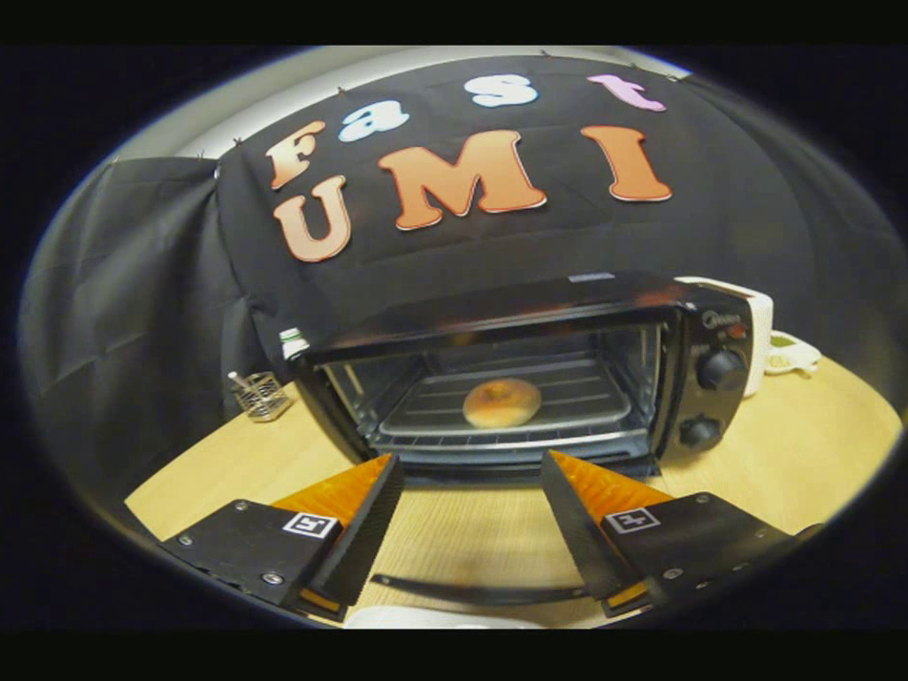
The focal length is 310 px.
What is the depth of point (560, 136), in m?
0.583
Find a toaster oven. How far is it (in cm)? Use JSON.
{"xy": [392, 372], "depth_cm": 34.3}
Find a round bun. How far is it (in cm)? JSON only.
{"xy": [503, 401], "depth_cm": 27.0}
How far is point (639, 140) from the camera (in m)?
0.536
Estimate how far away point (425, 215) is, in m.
0.751
